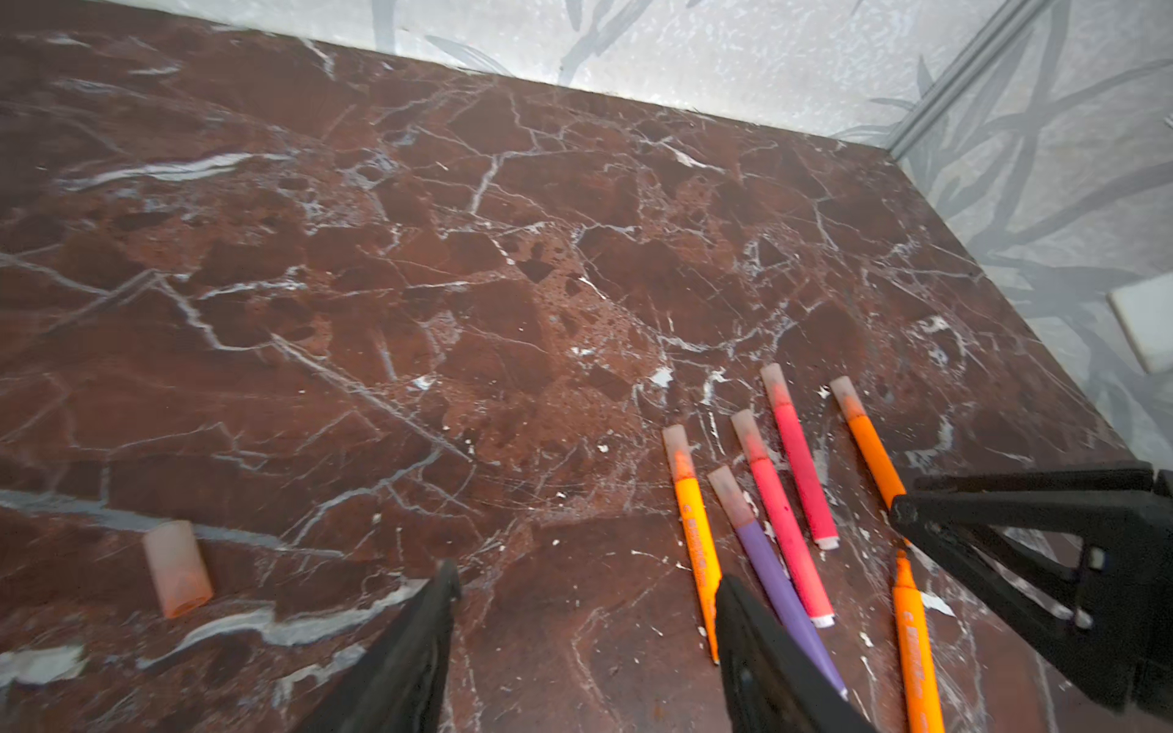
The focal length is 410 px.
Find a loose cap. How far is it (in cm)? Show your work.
Position in the image: (175, 569)
Opposite edges: (162, 522), (190, 610)
Apparent size = sqrt((190 - 162)**2 + (610 - 522)**2) = 92 px
Actual size ~ 3.9 cm
Depth = focal length * actual size / apparent size = 410 * 3.9 / 92 = 17.4 cm
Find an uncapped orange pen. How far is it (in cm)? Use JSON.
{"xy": [914, 639], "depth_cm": 26.1}
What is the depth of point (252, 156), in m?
0.311
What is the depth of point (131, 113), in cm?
29.9
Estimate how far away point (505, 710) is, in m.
0.197
